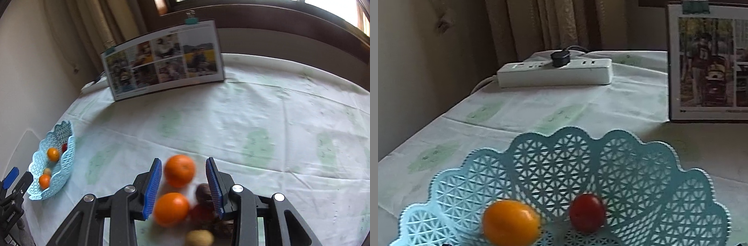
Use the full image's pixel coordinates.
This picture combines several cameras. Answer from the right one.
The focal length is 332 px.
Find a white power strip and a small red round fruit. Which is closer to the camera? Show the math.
White power strip: at (556, 73), depth: about 50.4 cm
Small red round fruit: at (588, 213), depth: about 24.7 cm
Compare the depths: 24.7 < 50.4
Closer: small red round fruit
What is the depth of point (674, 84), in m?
0.377
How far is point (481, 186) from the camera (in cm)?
26.3
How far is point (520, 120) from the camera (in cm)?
42.5
